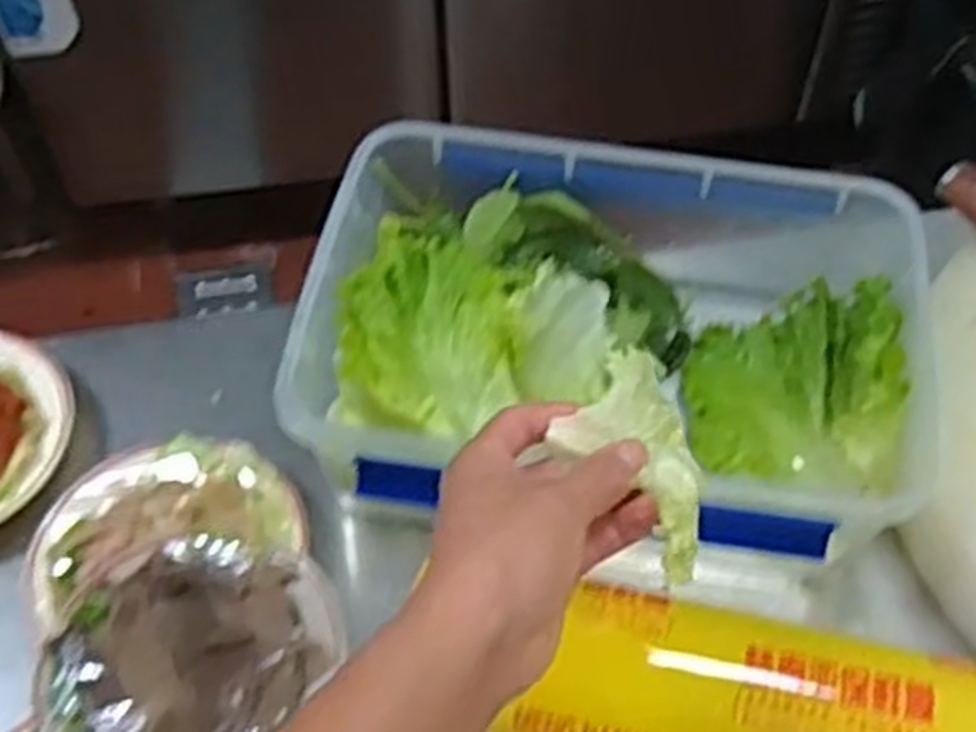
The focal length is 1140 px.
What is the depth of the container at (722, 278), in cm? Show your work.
Edge pixels: (290, 320), (937, 406)
True span ~ 41.0 cm
Span in the image = sqrt((937 - 290)**2 + (406 - 320)**2) = 653 px
Distance from the camera = focal length * true span / span in the image = 1140 * 41.0 / 653 = 71.6 cm
